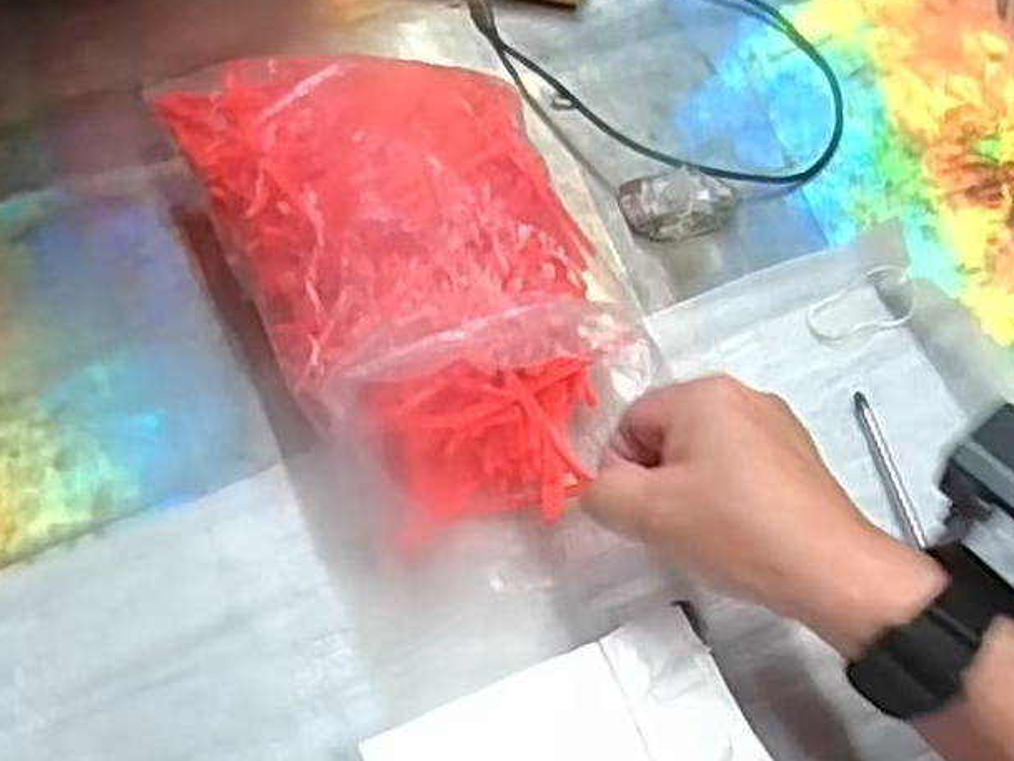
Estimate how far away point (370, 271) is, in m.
0.43
